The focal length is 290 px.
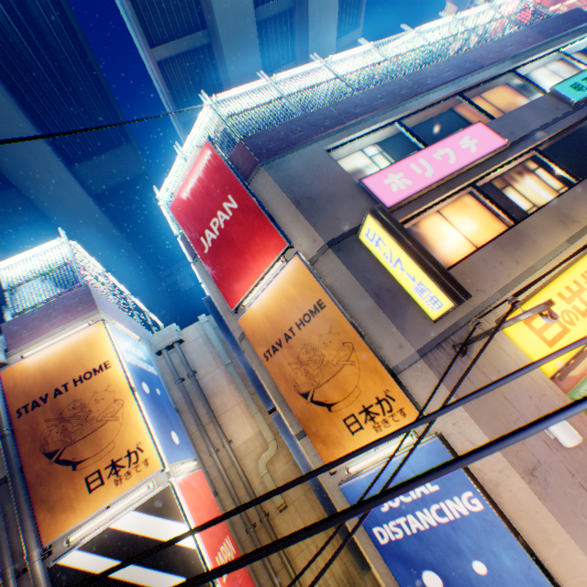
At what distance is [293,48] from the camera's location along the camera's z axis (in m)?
19.0

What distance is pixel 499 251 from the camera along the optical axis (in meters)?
6.83

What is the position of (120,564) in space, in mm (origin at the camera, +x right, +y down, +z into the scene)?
(-1229, 1926, 2086)

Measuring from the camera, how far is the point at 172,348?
38.4 ft

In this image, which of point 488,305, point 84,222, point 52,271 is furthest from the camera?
point 84,222

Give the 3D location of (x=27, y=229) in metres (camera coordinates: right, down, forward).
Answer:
(-17.92, -4.29, 19.73)

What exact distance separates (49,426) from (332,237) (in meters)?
8.17

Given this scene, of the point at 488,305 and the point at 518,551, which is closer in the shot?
the point at 518,551

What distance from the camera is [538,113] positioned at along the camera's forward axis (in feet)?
30.1

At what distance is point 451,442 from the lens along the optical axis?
17.8 feet

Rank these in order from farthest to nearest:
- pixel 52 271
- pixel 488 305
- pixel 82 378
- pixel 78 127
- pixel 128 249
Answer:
pixel 128 249, pixel 78 127, pixel 52 271, pixel 82 378, pixel 488 305

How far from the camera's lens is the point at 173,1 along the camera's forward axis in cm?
1416

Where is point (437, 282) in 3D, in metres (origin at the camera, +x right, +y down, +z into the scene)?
(2.63, -0.21, 5.38)

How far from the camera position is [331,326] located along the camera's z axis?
255 inches

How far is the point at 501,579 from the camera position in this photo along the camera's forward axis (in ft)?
16.0

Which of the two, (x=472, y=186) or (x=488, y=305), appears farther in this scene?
(x=472, y=186)

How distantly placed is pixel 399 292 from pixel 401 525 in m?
4.62

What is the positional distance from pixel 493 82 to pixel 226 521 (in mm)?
17010

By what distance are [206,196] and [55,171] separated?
14010 millimetres

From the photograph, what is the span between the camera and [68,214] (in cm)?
1883

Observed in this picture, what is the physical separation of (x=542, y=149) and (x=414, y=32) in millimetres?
6381

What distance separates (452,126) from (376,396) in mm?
9285

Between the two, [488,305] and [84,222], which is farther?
[84,222]
